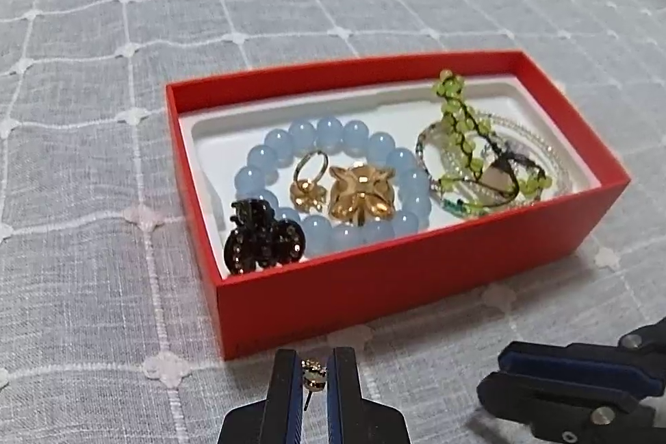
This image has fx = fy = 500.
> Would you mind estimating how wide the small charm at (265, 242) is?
roughly 2.3 cm
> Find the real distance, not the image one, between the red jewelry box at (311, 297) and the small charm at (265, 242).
roughly 2.6 cm
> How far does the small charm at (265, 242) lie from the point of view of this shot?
roughly 15.4 cm
